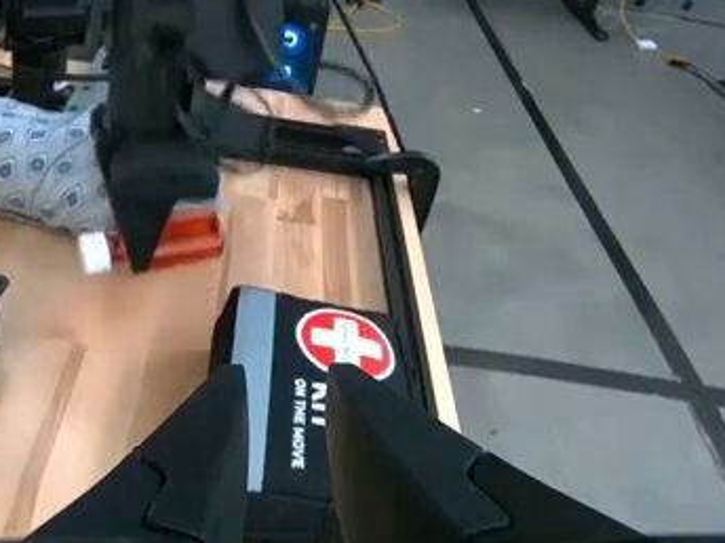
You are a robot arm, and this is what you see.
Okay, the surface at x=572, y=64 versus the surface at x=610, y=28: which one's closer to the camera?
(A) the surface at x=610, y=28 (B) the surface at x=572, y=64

(B) the surface at x=572, y=64

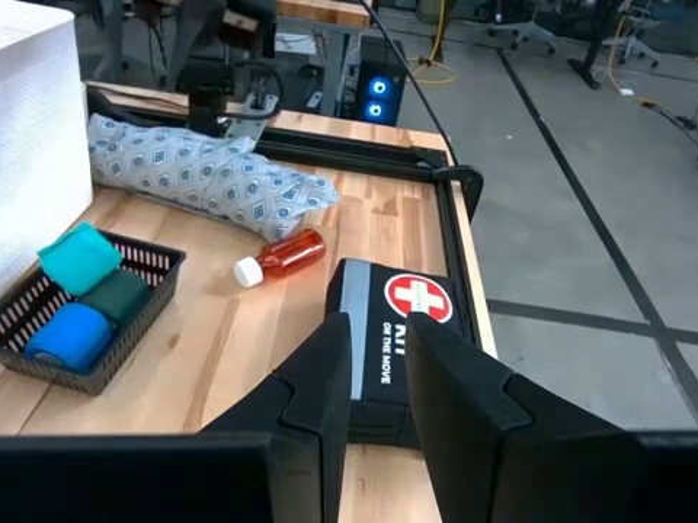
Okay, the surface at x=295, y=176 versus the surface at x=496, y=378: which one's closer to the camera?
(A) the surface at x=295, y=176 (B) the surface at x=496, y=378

(B) the surface at x=496, y=378

